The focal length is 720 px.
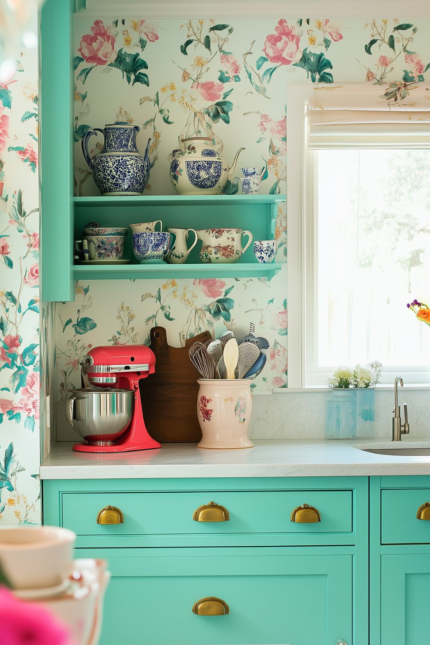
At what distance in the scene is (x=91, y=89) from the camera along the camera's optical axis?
274 cm

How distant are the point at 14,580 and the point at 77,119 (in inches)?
93.4

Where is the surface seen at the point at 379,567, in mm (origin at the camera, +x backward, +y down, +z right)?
(-2157, 734, 493)

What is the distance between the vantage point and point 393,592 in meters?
2.16

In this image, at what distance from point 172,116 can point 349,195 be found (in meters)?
0.74

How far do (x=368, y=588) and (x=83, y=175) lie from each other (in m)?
1.75

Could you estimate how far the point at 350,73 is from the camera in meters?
2.79

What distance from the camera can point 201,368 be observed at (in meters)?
2.55

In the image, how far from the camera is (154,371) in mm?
2574

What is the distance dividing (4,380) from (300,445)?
41.8 inches

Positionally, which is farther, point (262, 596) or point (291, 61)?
point (291, 61)

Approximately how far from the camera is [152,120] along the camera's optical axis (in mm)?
2749

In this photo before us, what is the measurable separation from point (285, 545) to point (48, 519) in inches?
27.9

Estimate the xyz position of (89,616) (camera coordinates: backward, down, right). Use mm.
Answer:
(-615, 253, -108)

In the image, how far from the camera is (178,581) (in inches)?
82.8

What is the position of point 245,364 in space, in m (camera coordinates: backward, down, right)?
(-2.58, 0.15, 0.11)

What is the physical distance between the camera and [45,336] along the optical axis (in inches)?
92.4

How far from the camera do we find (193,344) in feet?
8.86

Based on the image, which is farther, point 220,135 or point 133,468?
point 220,135

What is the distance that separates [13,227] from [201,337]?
861mm

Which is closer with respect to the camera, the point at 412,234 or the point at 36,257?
the point at 36,257
